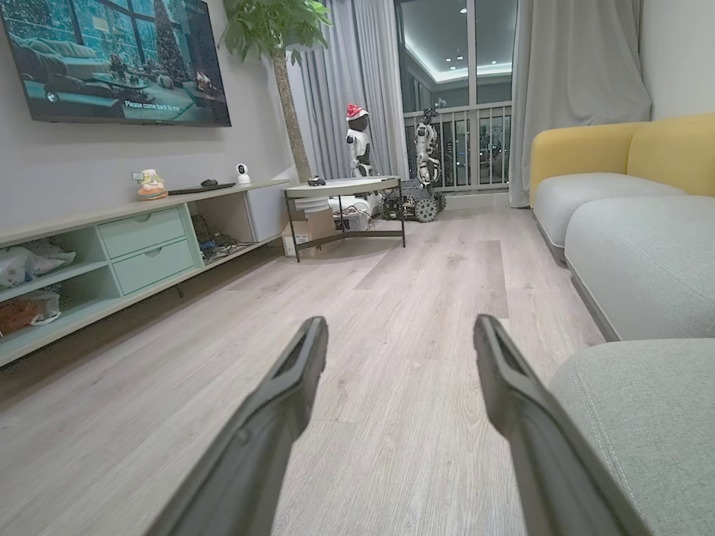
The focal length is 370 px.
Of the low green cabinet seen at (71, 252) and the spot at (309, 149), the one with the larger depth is the spot at (309, 149).
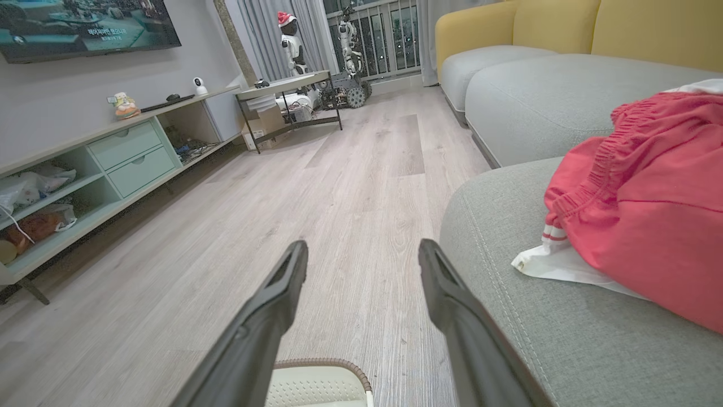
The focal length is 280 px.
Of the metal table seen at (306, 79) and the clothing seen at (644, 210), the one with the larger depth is the metal table.
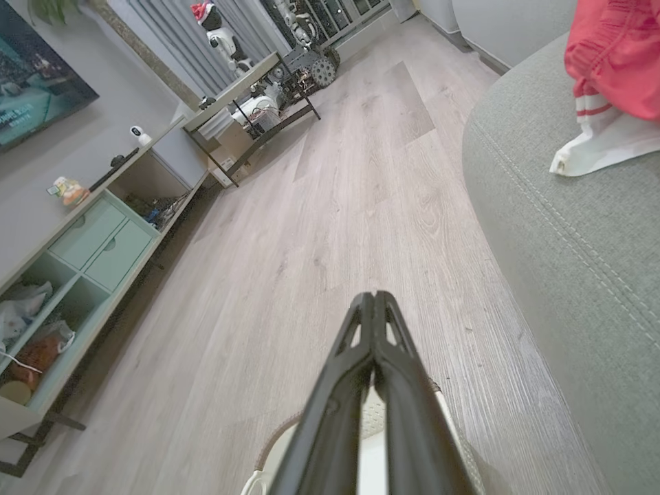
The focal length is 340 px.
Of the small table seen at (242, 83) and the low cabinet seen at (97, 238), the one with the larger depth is the small table.
